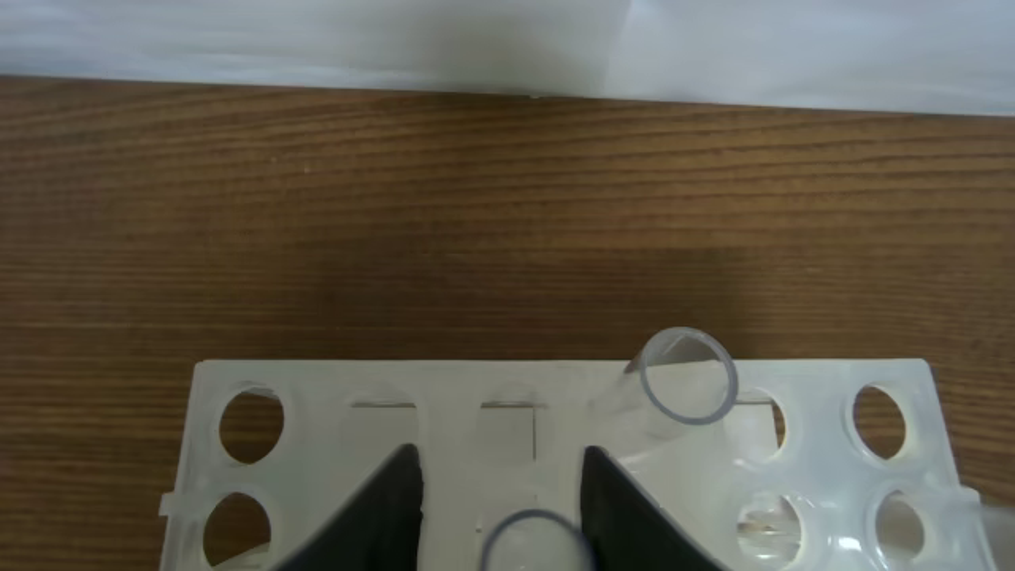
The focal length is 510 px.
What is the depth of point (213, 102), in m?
0.252
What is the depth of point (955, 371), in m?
0.219
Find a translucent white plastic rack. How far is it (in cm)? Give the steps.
Position in the image: (317, 395)
Edges: (183, 449), (949, 449)
Size in the image = 949 - 183 = 766 px
Real size ≈ 18.4 cm
Depth = focal length · real size / size in the image = 510 · 18.4 / 766 = 12.3 cm
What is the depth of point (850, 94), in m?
0.248
